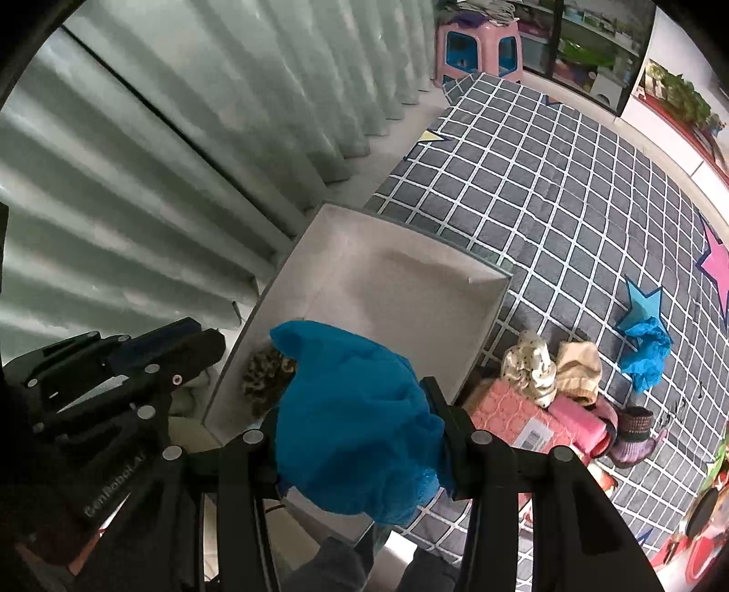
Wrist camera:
checked mat position in the image	(546, 181)
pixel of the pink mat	not in this picture
